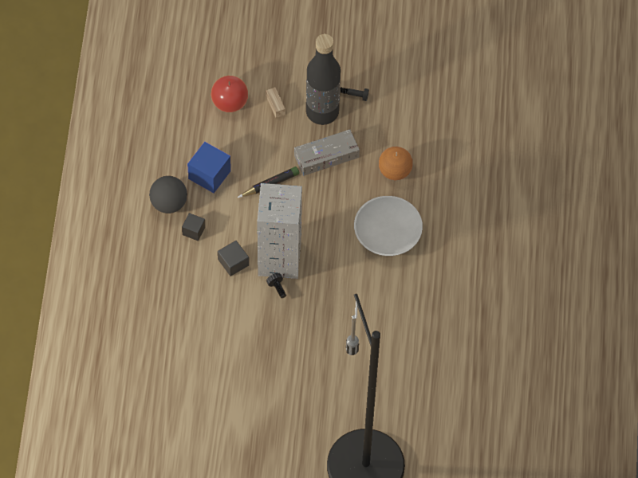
Operator: What distance separates the box near <279, 230> from the camera?
A) 1.61 m
B) 2.63 m
C) 7.06 m
D) 4.31 m
Robot: D
Operator: Estimate how far from the lens point <397, 152> is.
A) 4.52 m
B) 2.68 m
Robot: A
Operator: Work out how far the bolt near <277, 284> is from the camera's viewpoint.
A) 4.43 m
B) 1.17 m
C) 2.85 m
D) 1.83 m
Robot: A
